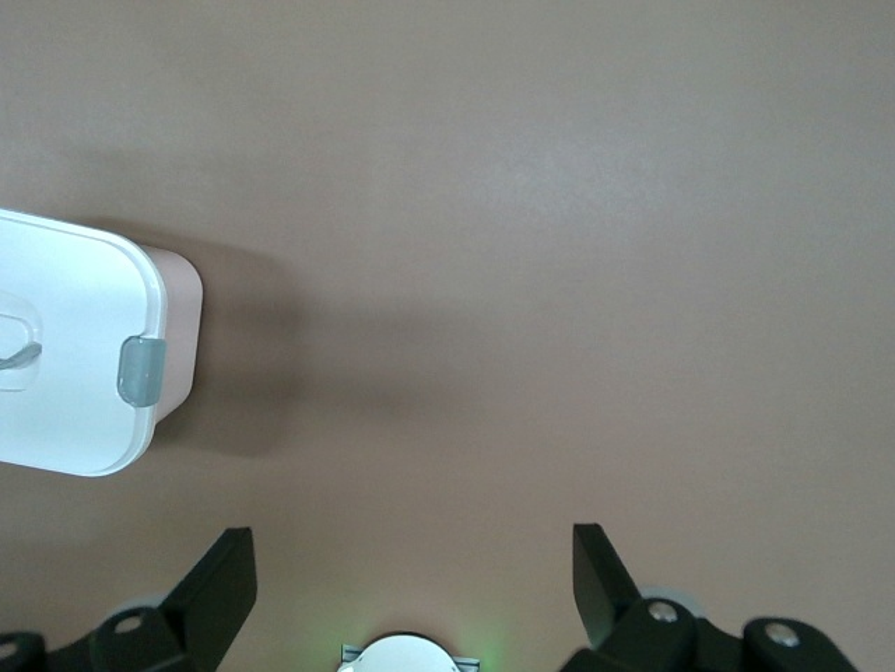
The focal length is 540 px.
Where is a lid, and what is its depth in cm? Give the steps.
Position in the image: (81, 293)
Opposite edges: (83, 227), (83, 475)
Apparent span = 475 - 227 = 248 px
True span: about 23.9 cm
Depth = focal length * true span / apparent span = 540 * 23.9 / 248 = 52.0 cm
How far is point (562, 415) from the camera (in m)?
0.655
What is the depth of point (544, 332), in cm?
63.7
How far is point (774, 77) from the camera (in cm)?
57.5
